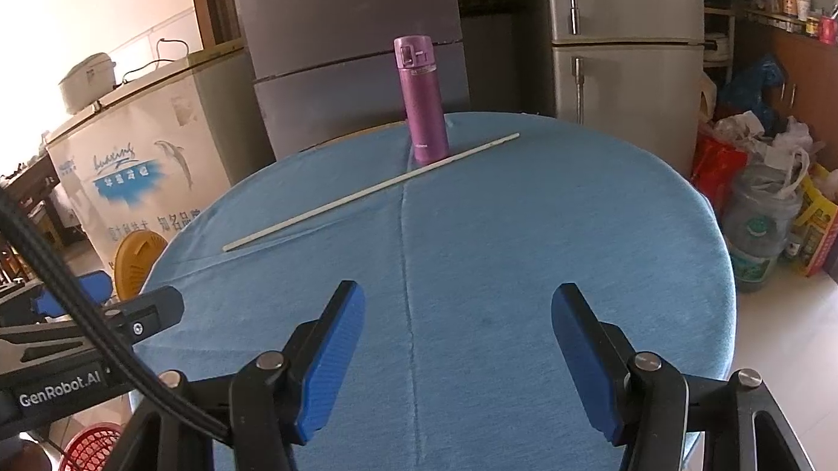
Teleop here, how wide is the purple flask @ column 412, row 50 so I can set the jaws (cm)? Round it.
Probably around 6 cm.
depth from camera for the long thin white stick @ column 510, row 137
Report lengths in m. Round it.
I'd estimate 0.71 m.
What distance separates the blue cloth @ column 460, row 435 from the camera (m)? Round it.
It's 0.24 m away.
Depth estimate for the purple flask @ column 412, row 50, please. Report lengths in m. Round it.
That's 0.55 m.
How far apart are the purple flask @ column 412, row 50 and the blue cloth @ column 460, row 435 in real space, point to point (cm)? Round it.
Approximately 51 cm.
